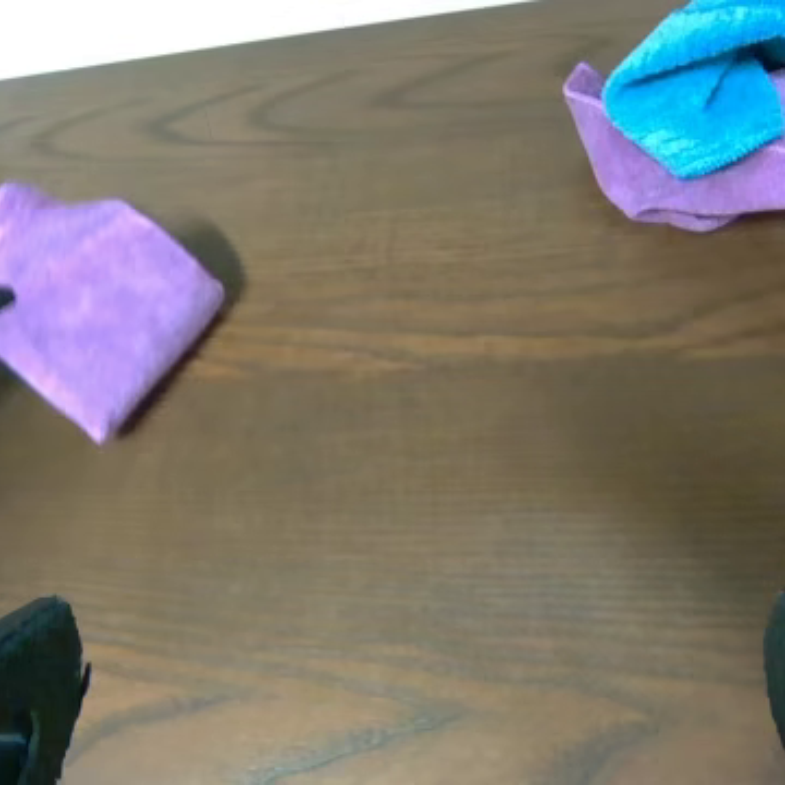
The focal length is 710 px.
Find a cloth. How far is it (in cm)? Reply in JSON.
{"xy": [116, 306], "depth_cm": 42.3}
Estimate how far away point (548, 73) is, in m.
0.519
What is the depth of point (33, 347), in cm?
41.1
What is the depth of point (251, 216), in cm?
50.1
